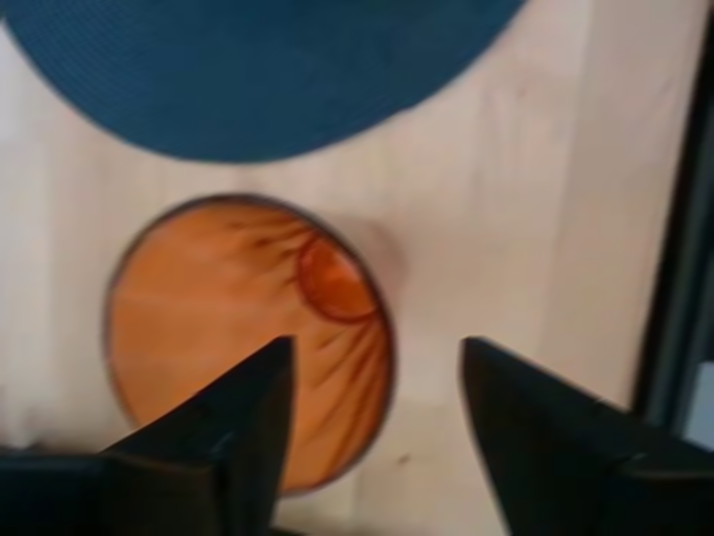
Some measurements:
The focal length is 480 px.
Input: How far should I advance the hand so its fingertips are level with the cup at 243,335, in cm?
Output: 18.2
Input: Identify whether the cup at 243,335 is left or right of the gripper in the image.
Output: left
